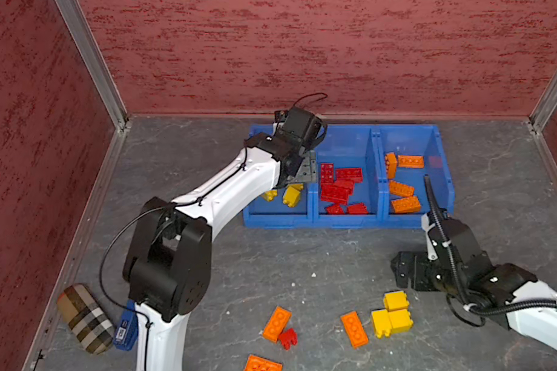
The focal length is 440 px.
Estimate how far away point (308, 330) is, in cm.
87.3
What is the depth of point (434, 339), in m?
0.863
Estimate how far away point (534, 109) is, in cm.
124.8
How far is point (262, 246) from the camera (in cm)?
98.7
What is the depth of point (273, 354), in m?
0.844
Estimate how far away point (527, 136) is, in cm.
120.4
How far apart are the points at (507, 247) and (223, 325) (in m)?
0.643
